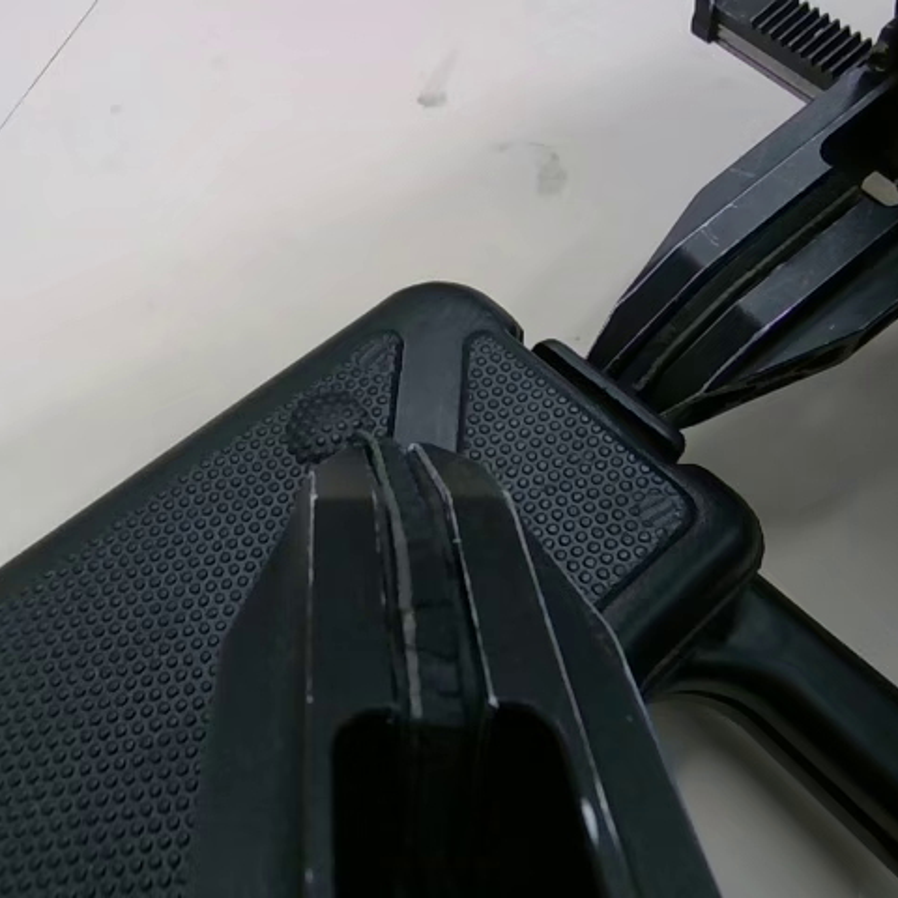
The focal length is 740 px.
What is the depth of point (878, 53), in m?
0.118
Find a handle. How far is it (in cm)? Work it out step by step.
Pixel: (829, 683)
Endpoints: (814, 793), (894, 687)
Span in pixels = sqrt((894 - 814)^2 + (793 - 687)^2) = 133 px
Real span: about 1.8 cm
Distance = focal length * real span / span in pixels = 740 * 1.8 / 133 = 10.0 cm
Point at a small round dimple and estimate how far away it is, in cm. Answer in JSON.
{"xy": [328, 421], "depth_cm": 11.3}
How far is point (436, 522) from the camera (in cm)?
7.0
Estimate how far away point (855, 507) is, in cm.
12.6
